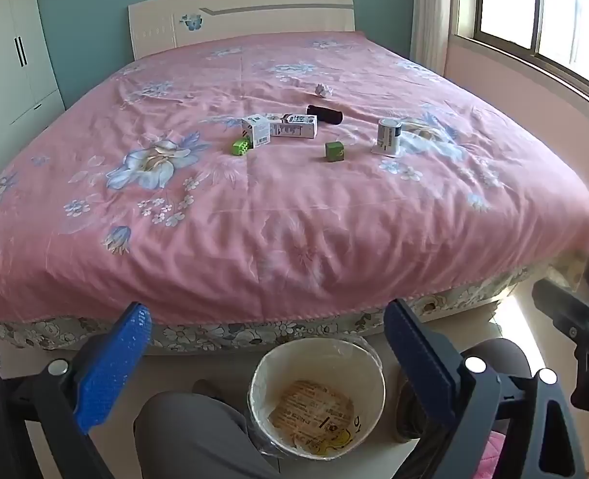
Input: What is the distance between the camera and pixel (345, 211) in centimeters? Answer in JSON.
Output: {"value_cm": 45.4}
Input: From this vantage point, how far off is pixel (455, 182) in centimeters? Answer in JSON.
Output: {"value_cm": 50.4}
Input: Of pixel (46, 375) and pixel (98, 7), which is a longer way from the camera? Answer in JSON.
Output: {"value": "pixel (98, 7)"}
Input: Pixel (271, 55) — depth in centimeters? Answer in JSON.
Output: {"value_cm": 134.8}
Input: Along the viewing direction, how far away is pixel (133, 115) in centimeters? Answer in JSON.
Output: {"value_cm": 81.1}
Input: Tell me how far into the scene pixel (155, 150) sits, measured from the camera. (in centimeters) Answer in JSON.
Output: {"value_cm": 61.1}
